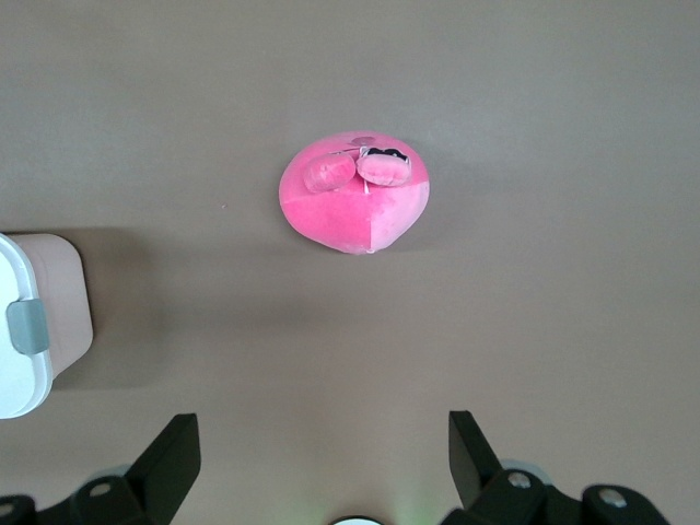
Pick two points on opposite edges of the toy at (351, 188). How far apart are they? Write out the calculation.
Physical size: about 16.9 cm
Endpoints: (287, 167), (421, 212)
Size in pixels = sqrt((421 - 287)^2 + (212 - 167)^2) = 141 px
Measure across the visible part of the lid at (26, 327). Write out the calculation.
Physical size: about 19.5 cm
Endpoints: (26, 256), (26, 412)
Size in pixels = 412 - 256 = 156 px
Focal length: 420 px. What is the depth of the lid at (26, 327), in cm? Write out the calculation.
Depth = focal length * physical size / size in pixels = 420 * 19.5 / 156 = 52.5 cm
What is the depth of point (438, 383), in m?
0.659
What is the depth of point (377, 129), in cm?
58.4
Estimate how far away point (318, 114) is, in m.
0.582
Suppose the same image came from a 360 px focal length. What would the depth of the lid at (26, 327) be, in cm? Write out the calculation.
Depth = focal length * physical size / size in pixels = 360 * 19.5 / 156 = 45.0 cm
